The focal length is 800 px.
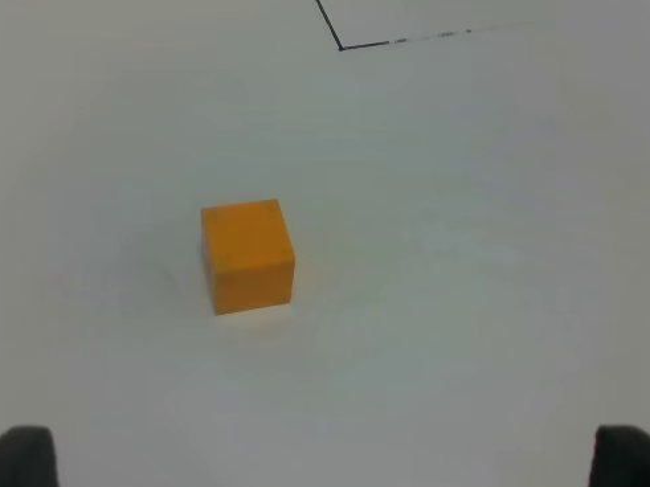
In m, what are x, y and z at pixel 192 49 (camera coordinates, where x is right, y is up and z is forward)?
(-0.085, 0.125, 0.520)

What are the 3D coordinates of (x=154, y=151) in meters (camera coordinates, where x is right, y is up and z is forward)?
(-0.099, 0.053, 0.466)

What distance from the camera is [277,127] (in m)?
0.487

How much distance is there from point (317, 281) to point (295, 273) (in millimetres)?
12

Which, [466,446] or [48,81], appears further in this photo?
[48,81]

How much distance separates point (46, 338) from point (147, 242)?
7.3 cm

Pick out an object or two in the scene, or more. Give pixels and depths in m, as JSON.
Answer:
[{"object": "orange cube", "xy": [246, 257], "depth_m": 0.380}]

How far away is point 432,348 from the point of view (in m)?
0.407

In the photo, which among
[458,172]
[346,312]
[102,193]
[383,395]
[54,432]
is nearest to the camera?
[54,432]

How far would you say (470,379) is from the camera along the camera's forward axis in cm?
39.9

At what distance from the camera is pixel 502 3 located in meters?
0.578

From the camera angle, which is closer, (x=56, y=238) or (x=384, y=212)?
(x=56, y=238)

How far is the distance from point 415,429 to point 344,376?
42 millimetres

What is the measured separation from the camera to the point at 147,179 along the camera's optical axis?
0.454 meters

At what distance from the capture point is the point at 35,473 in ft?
0.358

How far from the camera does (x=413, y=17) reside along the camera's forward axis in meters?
0.560

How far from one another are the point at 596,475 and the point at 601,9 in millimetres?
529

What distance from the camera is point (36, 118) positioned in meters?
0.473
